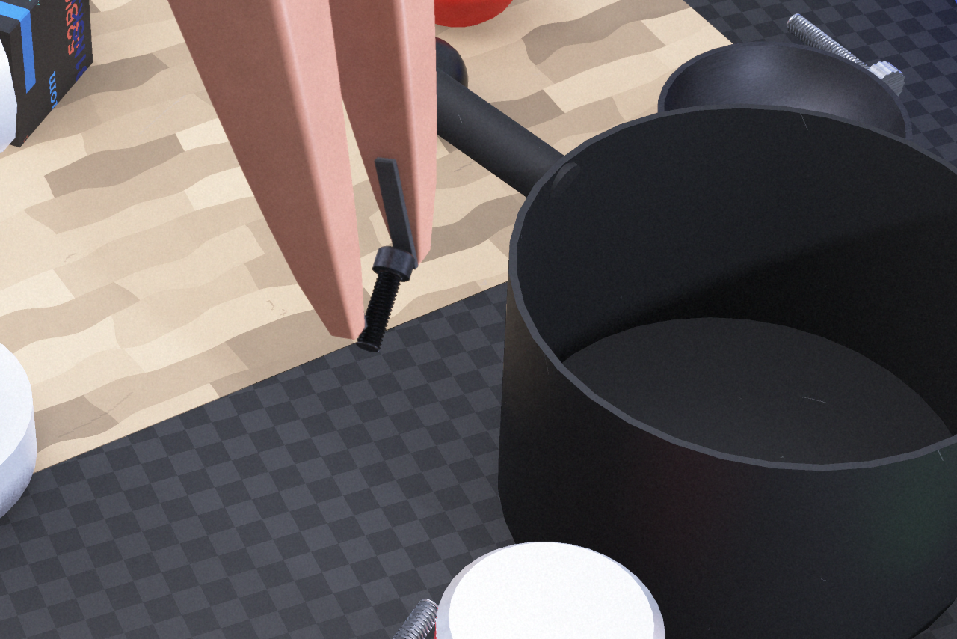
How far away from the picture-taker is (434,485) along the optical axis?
0.998 m

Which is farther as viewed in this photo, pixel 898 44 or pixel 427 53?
pixel 898 44

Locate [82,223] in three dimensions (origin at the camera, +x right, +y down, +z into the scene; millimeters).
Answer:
(-173, -42, 1099)

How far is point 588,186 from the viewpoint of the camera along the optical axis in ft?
3.252

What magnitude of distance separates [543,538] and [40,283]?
262 millimetres

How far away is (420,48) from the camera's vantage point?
1.875 feet

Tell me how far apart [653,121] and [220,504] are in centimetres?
22.7

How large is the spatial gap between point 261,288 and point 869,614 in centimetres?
30.6

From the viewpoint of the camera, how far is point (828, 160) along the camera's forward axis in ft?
3.314

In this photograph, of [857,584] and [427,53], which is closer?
[427,53]

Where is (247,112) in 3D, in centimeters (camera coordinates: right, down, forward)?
(-4.9, -4.4, 53.6)

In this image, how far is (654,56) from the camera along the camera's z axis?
121.0cm

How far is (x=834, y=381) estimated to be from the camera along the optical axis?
104.8 centimetres

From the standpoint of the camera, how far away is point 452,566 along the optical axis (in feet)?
3.176

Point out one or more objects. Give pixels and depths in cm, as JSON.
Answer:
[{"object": "bolt", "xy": [384, 292], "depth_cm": 59.2}]

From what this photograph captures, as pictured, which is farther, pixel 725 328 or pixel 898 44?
pixel 898 44

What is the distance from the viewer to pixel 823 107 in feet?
3.835

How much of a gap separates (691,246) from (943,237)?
107mm
